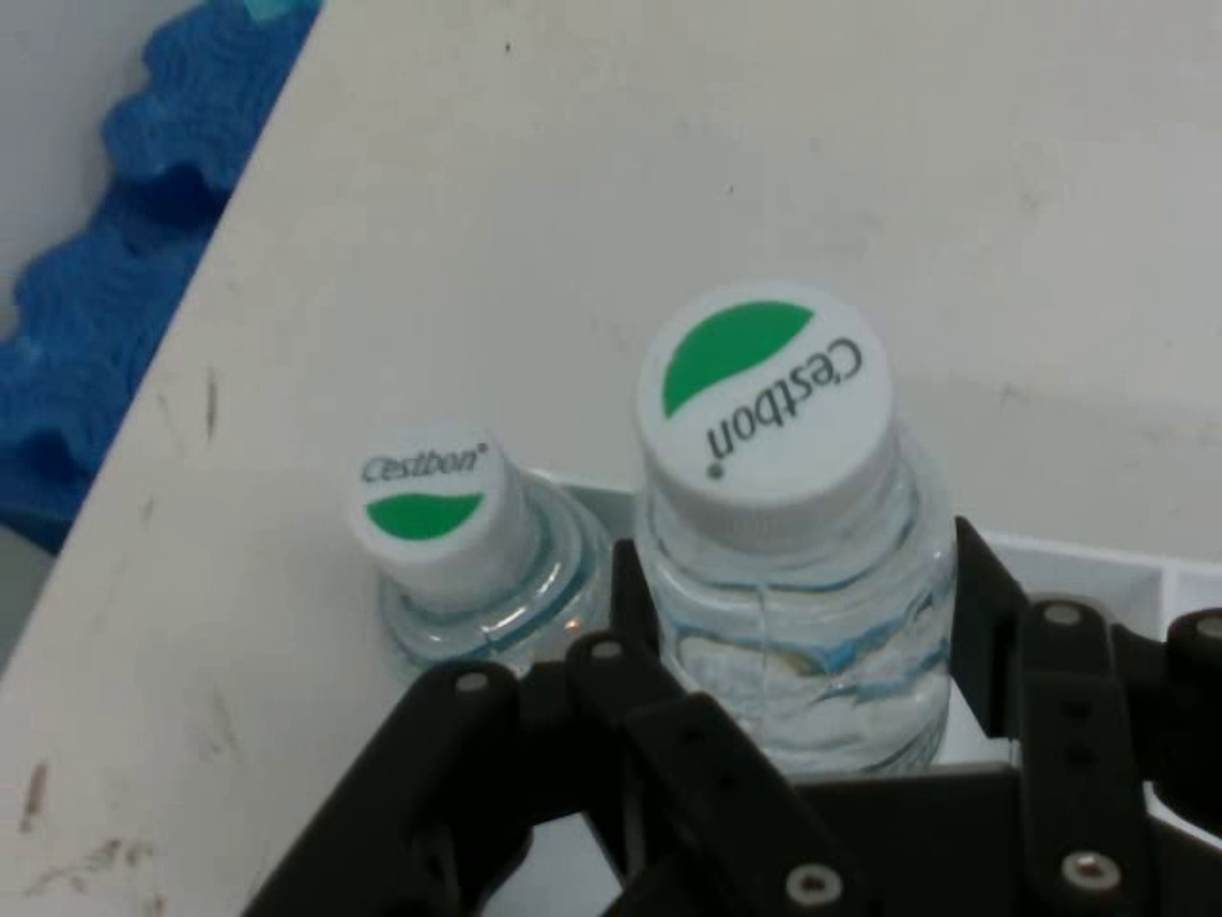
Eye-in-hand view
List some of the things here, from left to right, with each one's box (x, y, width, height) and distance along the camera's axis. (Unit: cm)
1. blue foam: [0, 0, 317, 550]; 54.7 cm
2. white plastic tray: [487, 483, 735, 434]; 36.6 cm

